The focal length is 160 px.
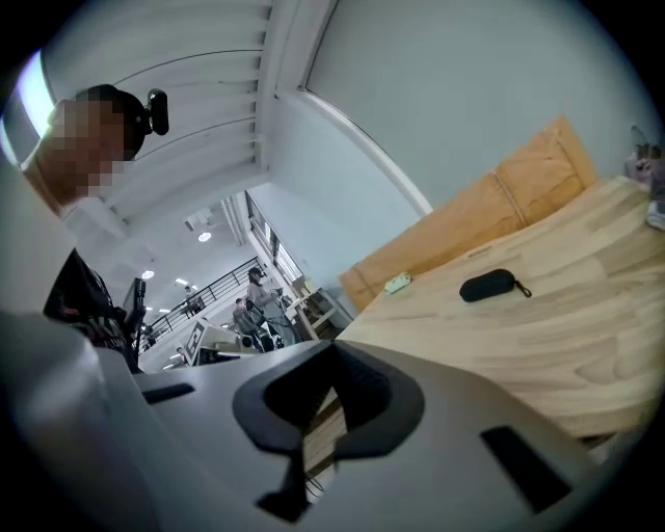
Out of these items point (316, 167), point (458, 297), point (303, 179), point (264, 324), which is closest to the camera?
point (458, 297)

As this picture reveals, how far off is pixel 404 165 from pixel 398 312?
870 mm

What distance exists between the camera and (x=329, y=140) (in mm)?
956

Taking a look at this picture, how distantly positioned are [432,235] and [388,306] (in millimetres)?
448

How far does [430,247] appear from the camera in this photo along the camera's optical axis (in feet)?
2.577

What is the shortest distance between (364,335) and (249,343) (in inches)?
21.90

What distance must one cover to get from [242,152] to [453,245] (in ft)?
7.670

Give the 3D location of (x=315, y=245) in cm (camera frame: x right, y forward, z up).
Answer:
(-21.5, 193.8, 18.9)

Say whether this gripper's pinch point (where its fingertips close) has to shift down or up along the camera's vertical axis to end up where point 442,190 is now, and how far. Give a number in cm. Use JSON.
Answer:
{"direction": "up", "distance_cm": 46.3}

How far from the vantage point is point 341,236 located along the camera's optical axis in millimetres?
1447

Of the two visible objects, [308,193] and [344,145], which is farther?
[308,193]

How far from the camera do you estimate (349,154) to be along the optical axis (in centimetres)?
91.3

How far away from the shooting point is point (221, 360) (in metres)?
0.160

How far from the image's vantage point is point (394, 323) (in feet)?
1.910

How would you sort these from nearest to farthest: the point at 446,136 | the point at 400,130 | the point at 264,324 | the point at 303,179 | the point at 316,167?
the point at 446,136
the point at 400,130
the point at 316,167
the point at 303,179
the point at 264,324

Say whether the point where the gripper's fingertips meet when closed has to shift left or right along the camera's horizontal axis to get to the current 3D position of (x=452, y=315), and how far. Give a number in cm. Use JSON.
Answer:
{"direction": "right", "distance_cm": 36.1}

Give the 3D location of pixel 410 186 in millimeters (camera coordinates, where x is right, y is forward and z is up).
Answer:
(495, 875, 470)

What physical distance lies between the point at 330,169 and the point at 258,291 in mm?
1627

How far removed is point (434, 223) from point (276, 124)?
171.7 cm

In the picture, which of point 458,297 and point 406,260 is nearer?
point 458,297

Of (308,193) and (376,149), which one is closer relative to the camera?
(376,149)

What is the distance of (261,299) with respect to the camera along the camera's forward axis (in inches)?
71.87

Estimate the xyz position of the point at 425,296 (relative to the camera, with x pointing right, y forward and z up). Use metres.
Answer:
(0.393, 0.598, -0.152)

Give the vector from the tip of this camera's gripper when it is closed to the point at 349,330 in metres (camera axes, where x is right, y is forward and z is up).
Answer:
(0.100, 0.702, -0.330)

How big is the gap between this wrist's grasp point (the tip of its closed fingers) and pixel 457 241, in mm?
841

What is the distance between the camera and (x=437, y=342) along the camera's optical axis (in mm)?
338

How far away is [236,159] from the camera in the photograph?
1.593 metres
